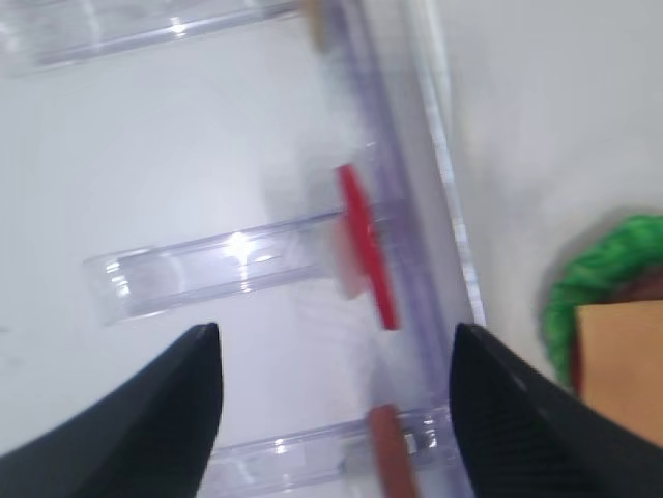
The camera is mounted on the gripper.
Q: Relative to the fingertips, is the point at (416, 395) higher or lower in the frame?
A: lower
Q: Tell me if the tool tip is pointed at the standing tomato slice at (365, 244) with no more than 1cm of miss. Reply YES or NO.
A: NO
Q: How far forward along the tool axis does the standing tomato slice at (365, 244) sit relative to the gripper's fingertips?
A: approximately 4.2in
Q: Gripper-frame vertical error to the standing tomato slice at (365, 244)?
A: down by 0.8in
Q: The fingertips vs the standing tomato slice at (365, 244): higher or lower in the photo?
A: lower
